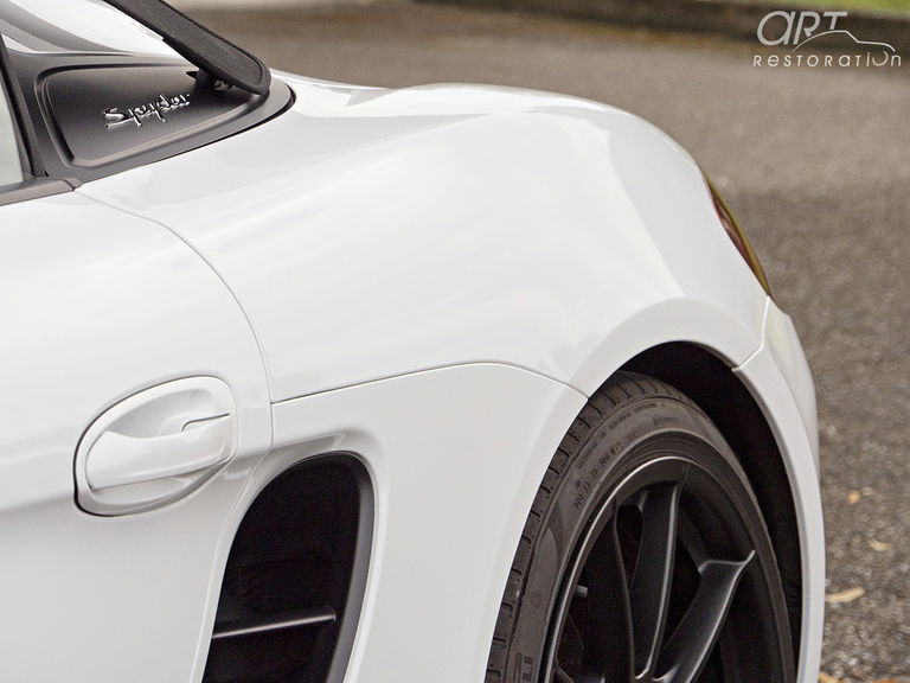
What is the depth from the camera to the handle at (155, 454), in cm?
394.0
